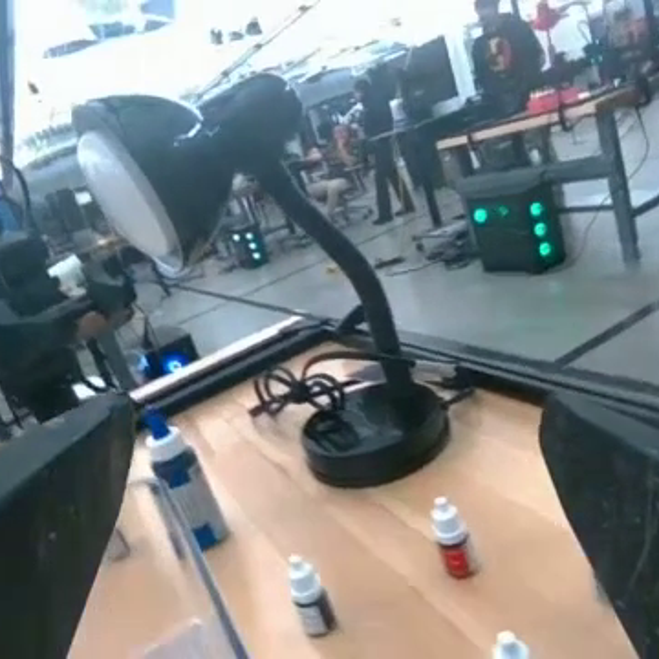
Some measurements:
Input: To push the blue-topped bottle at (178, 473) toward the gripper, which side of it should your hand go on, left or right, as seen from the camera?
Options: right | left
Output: left
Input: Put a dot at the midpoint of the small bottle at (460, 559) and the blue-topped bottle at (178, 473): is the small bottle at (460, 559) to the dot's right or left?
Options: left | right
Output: right
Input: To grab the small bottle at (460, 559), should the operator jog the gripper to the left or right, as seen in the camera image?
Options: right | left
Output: right
